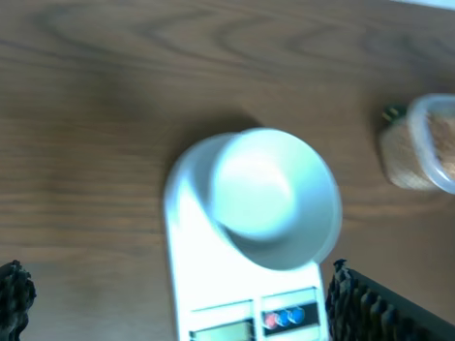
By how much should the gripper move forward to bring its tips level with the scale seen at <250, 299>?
142 millimetres
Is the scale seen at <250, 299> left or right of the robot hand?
right
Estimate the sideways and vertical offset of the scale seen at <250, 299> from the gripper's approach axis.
right by 64 millimetres; down by 162 millimetres
